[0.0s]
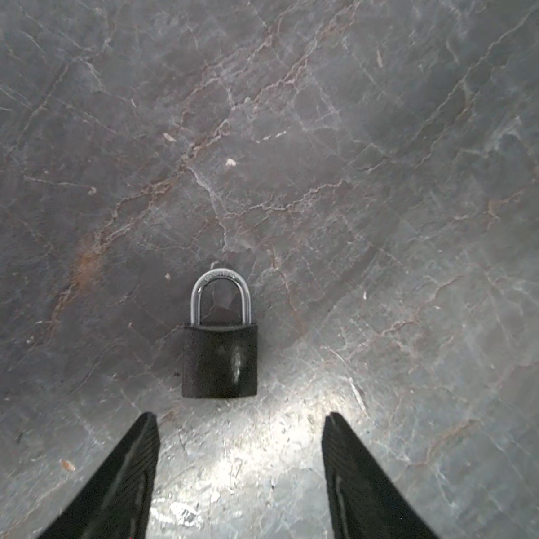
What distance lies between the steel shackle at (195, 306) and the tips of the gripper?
Close to 5.6 centimeters.
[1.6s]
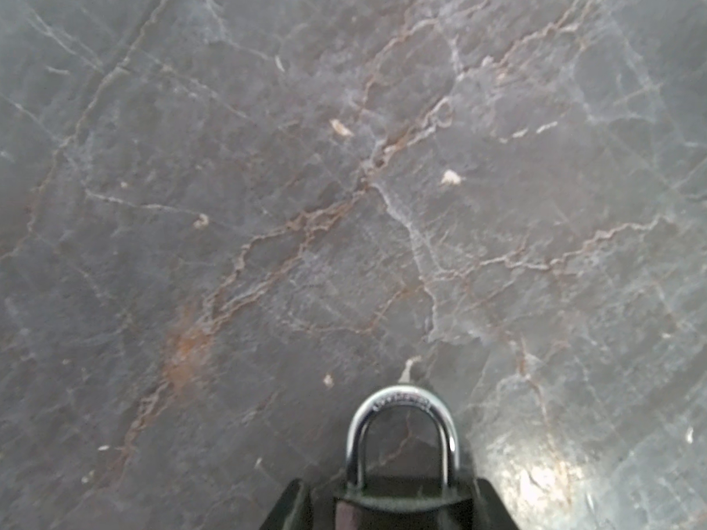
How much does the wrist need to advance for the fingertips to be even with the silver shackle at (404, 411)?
It's 1.3 centimeters.
